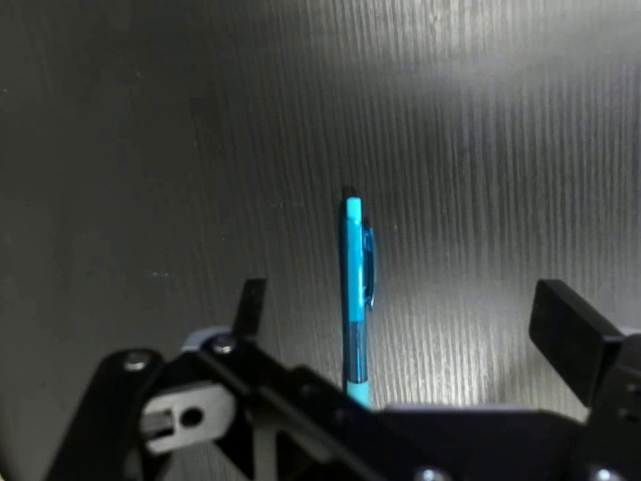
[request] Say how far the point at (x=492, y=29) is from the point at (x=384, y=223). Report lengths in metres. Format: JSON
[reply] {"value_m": 0.091}
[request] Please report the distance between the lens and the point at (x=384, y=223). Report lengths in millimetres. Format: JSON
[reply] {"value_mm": 224}
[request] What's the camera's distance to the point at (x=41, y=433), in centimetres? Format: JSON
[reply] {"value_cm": 25.3}
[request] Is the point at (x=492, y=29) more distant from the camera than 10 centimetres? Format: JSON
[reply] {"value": true}
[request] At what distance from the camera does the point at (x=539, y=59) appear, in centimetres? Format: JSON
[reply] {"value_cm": 20.6}
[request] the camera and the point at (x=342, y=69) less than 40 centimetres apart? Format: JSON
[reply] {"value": true}
